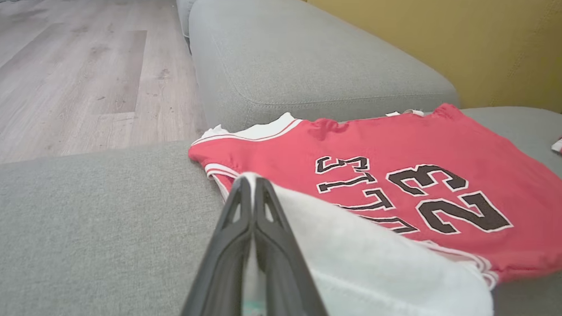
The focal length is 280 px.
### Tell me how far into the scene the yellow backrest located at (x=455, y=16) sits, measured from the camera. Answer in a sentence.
From the lens, the yellow backrest located at (x=455, y=16) is about 28.6 inches away.

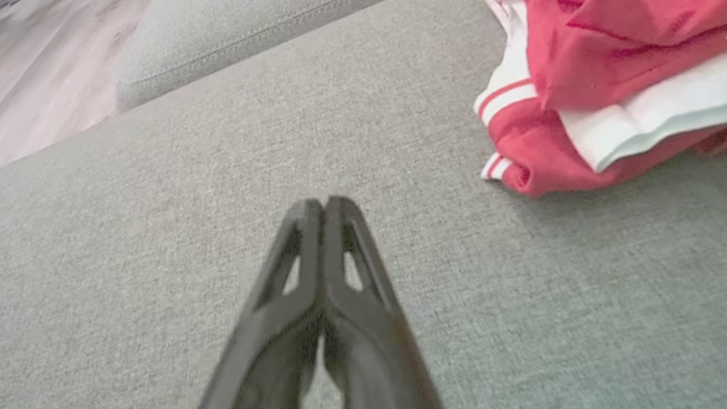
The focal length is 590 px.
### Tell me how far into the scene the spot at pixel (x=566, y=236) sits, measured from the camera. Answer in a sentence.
From the lens, the spot at pixel (x=566, y=236) is about 7.4 inches away.

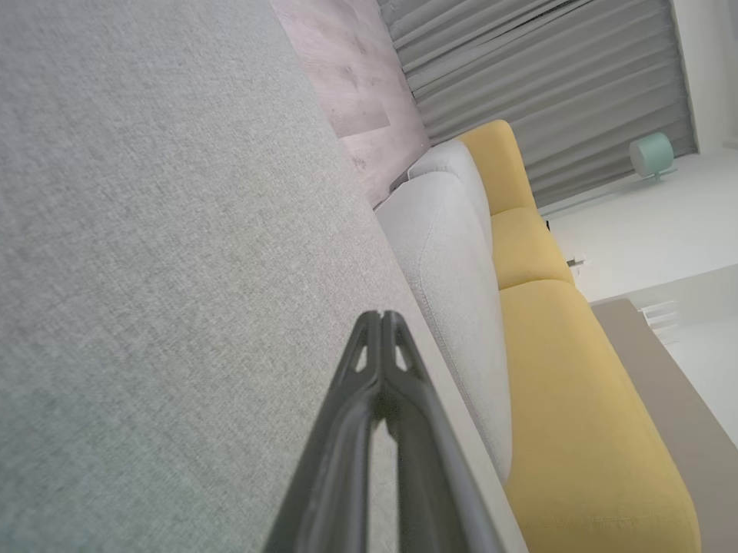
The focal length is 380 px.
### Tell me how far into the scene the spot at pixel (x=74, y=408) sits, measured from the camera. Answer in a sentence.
From the lens, the spot at pixel (x=74, y=408) is about 4.1 inches away.

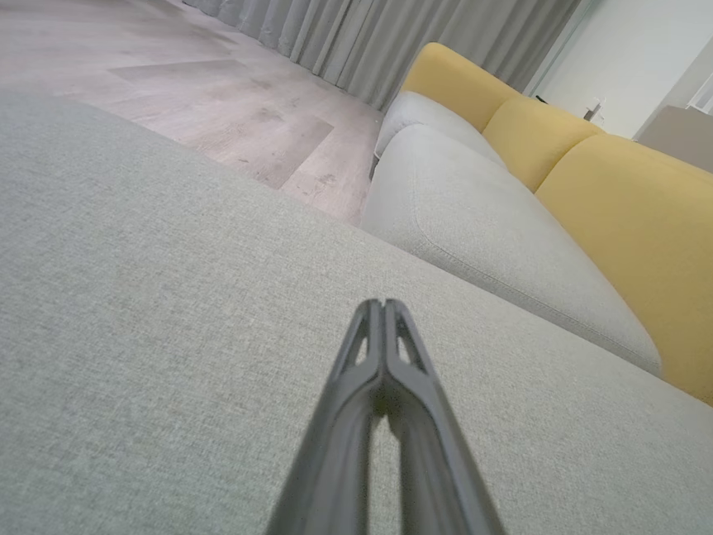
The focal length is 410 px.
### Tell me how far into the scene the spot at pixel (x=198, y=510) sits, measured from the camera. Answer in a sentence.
From the lens, the spot at pixel (x=198, y=510) is about 5.6 inches away.

